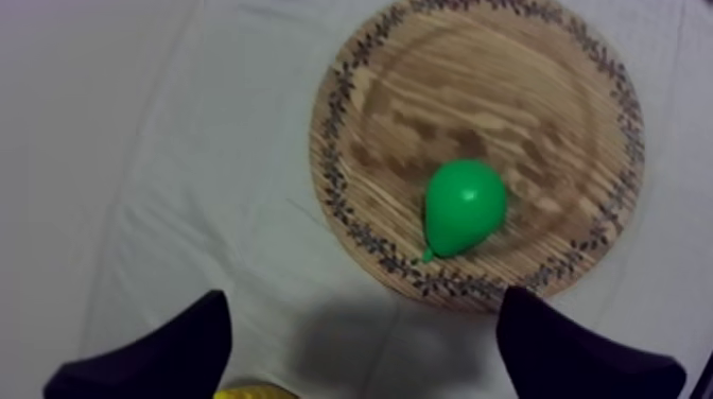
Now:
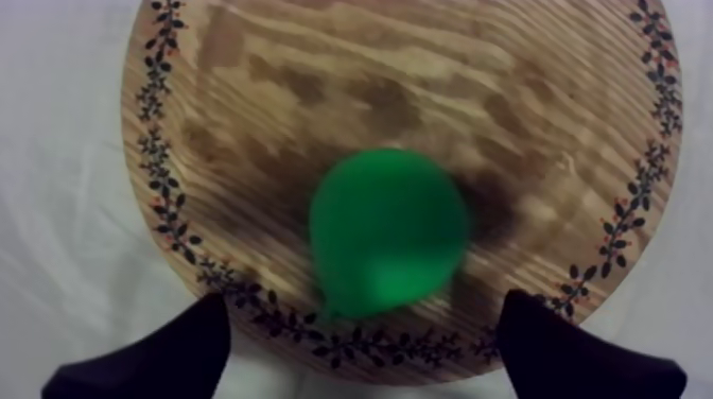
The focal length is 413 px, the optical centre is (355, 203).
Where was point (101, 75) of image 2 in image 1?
[295, 108]
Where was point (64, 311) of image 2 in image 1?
[230, 259]
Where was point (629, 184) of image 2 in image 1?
[608, 193]
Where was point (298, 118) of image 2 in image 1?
[420, 147]
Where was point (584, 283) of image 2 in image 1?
[580, 252]
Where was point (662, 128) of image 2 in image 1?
[630, 160]
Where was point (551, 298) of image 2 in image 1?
[559, 260]
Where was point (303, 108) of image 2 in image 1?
[423, 142]
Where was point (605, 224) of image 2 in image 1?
[593, 216]
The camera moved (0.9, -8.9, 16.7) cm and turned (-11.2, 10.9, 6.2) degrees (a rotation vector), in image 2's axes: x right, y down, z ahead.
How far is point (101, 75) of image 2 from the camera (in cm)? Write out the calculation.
Match in image 1: (295, 108)
Lens distortion: too large to triangulate
Depth ≈ 22.9 cm
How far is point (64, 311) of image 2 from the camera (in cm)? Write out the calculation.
Match in image 1: (230, 259)
Lens distortion: too large to triangulate
Depth ≈ 26.1 cm
